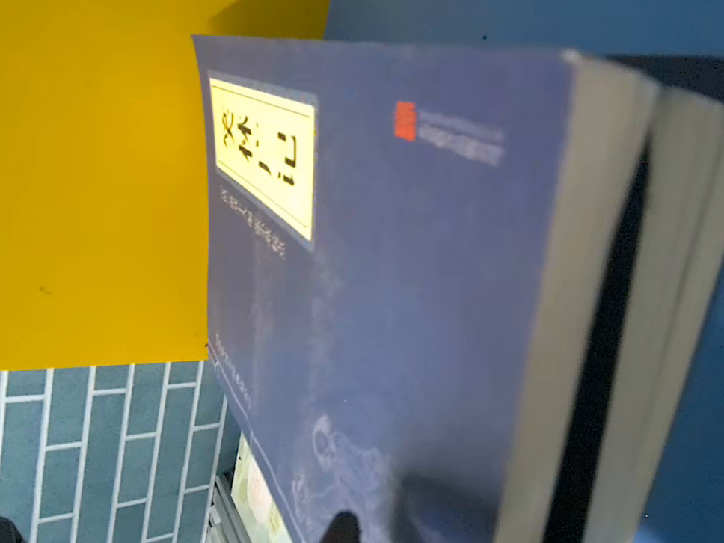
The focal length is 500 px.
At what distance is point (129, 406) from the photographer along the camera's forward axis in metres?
0.70

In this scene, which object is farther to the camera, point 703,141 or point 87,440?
point 87,440

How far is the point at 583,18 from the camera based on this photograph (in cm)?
10.9

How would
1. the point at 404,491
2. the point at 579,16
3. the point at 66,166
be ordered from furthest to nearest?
the point at 66,166 > the point at 579,16 > the point at 404,491

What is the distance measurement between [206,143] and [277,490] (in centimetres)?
13.1

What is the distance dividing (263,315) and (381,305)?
0.08m

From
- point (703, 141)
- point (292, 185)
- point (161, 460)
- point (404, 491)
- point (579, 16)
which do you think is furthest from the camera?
point (161, 460)

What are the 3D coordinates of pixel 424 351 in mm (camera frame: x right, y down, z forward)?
(11, 12, 81)

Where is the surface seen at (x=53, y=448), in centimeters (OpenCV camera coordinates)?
(-36.1, 19.5, 66.7)

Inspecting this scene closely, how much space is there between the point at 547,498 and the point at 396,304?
0.120 ft

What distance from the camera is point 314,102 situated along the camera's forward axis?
11.5 centimetres

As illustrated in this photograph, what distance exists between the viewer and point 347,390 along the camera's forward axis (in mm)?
110

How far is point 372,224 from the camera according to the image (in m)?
0.10

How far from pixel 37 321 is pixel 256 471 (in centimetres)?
49.8

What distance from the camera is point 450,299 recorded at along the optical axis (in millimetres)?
74

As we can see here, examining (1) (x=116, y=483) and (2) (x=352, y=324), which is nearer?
(2) (x=352, y=324)

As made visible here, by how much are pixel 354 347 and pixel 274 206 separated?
5.8 cm

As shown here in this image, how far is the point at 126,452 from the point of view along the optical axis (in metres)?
0.71

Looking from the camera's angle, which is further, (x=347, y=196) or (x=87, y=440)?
(x=87, y=440)

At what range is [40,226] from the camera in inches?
7.88

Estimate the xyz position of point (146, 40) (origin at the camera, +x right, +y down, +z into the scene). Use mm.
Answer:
(-78, -81, 196)

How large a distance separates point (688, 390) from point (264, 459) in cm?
13.0

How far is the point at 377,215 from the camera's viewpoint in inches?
3.65
